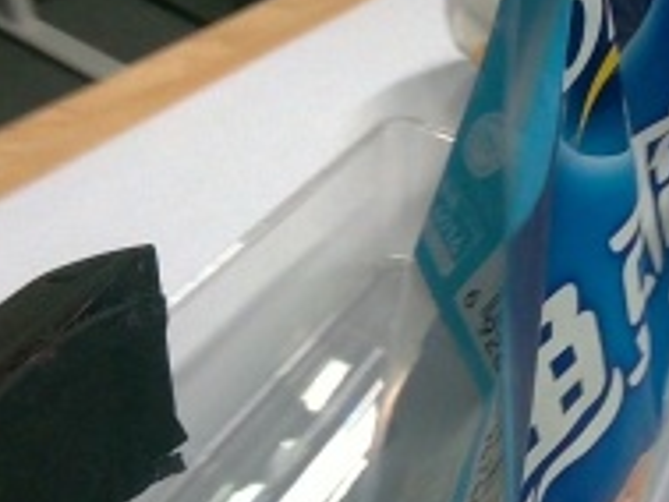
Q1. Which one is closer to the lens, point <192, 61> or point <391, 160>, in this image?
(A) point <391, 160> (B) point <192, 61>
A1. A

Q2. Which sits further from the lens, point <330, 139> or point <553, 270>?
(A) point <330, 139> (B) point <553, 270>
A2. A

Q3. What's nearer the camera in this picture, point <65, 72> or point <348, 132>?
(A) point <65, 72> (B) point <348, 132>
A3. B

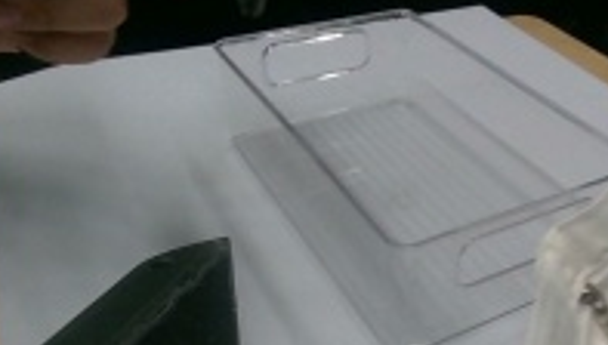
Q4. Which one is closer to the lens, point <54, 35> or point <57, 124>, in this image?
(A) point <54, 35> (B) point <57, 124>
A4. A

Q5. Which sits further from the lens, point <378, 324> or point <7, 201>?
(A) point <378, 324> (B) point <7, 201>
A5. B

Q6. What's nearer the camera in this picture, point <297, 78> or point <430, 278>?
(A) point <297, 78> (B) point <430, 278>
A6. B

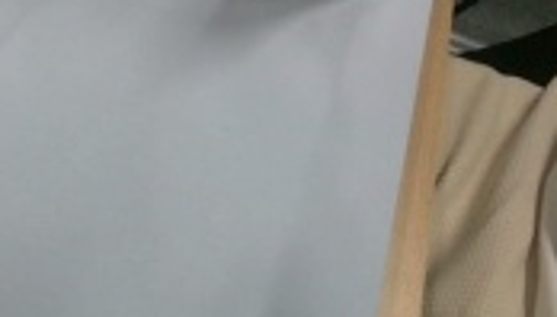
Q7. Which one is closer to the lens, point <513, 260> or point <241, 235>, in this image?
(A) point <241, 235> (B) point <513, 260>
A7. A

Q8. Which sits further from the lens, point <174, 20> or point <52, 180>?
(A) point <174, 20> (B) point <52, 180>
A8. A

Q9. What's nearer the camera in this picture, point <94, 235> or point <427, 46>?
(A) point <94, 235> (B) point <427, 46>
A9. A

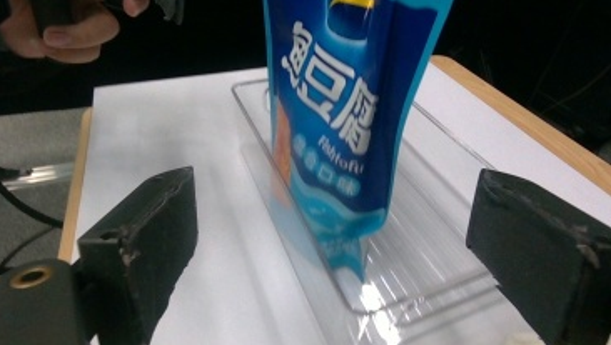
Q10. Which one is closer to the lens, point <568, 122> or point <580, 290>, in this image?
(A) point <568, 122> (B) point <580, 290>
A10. B

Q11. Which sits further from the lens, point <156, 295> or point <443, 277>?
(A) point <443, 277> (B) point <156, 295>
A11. A

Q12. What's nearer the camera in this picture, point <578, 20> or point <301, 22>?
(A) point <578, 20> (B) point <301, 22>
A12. B

